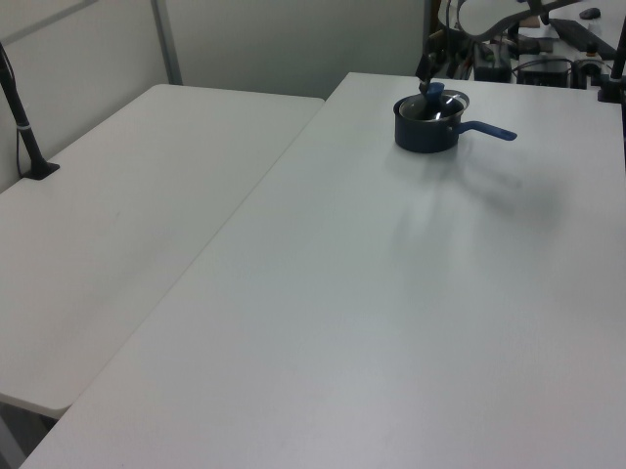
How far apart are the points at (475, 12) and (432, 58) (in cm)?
21.3
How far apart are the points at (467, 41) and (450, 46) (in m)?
0.038
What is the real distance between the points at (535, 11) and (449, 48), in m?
0.273
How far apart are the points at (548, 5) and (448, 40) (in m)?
0.285
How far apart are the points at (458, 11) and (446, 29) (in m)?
0.162
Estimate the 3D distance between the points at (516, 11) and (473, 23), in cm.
7.9
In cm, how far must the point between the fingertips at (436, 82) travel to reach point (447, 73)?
4.3
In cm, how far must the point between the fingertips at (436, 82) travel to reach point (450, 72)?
4.4
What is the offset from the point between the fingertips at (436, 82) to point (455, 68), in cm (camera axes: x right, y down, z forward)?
4.1, -3.0, -0.7
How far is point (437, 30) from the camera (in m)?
1.266
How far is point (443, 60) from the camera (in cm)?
130.5
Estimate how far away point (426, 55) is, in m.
1.280
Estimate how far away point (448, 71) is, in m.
1.401
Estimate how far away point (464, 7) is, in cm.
107.8
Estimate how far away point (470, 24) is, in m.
1.083
